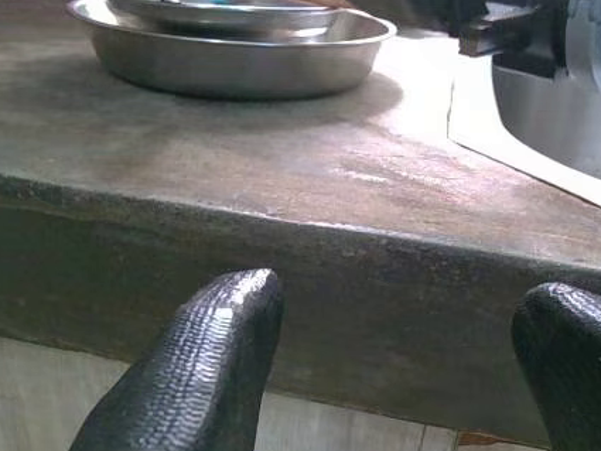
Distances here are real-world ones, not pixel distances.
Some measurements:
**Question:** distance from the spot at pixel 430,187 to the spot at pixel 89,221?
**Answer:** 12.5 cm

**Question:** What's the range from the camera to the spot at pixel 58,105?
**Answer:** 29.0 cm

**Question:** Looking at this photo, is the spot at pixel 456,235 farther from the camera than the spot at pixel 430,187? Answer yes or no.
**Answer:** no

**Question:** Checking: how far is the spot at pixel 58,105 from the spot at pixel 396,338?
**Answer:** 20.0 cm

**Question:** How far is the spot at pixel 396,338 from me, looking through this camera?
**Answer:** 19.7 cm

